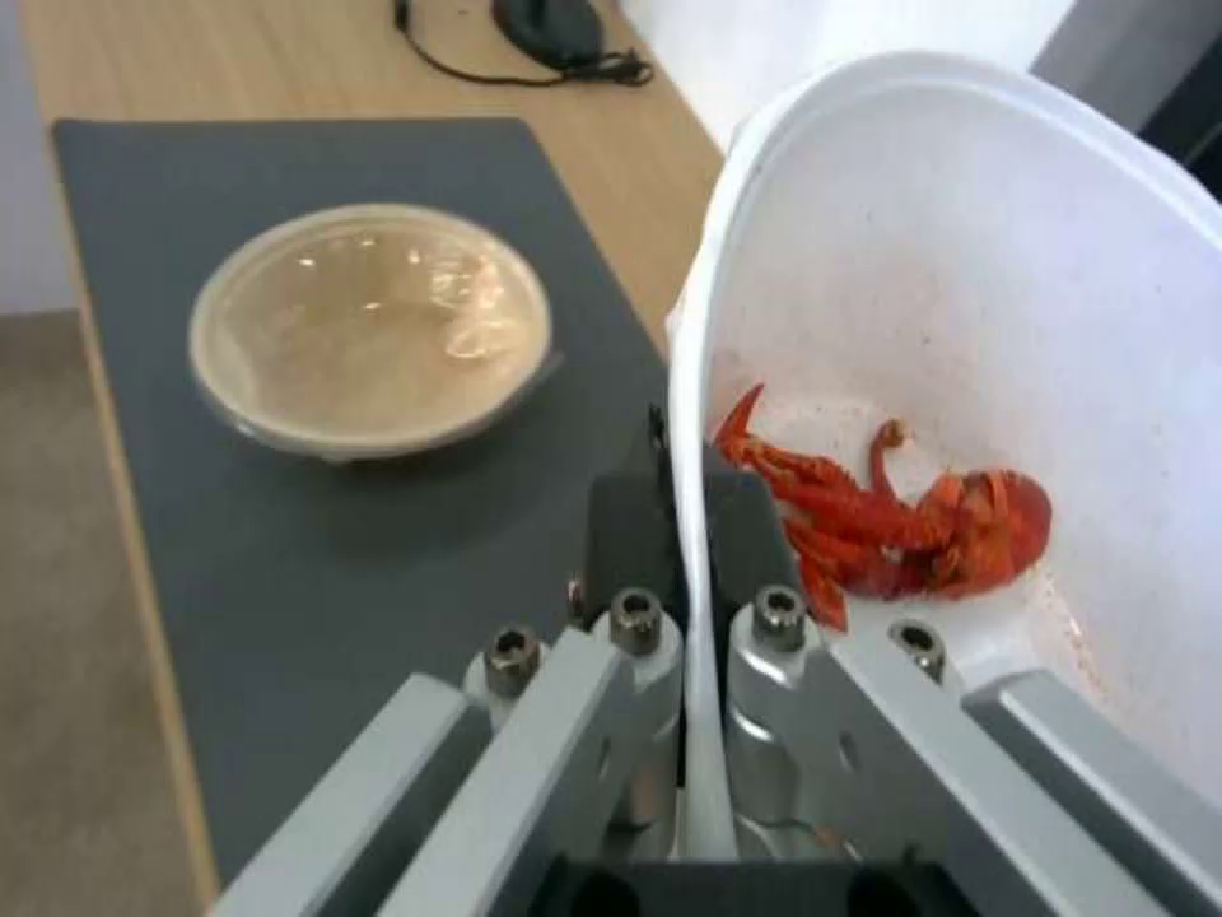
the tan pulp bowl range from camera (inches):
17
the tan pulp bowl - width (inches):
6
the tan pulp bowl major axis length (inches):
8
